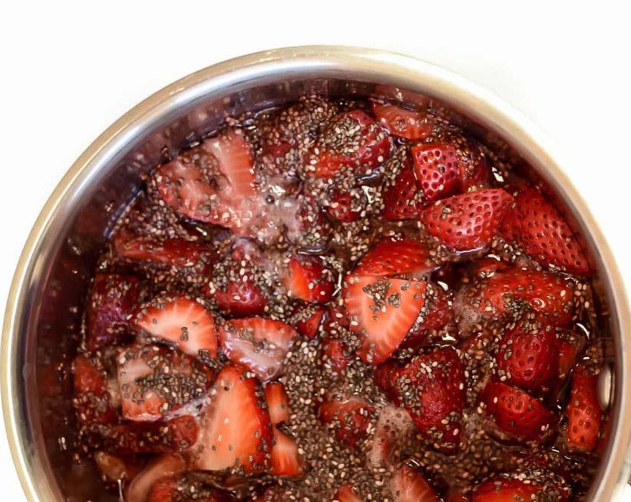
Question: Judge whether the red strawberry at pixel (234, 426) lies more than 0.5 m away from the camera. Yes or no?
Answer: No.

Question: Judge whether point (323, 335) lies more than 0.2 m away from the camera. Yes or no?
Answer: Yes.

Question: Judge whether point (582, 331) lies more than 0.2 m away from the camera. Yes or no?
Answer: Yes.

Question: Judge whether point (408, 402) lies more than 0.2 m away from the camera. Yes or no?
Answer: Yes.

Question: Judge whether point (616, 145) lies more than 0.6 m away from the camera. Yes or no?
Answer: No.

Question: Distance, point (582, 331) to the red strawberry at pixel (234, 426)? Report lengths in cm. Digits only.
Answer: 10.6

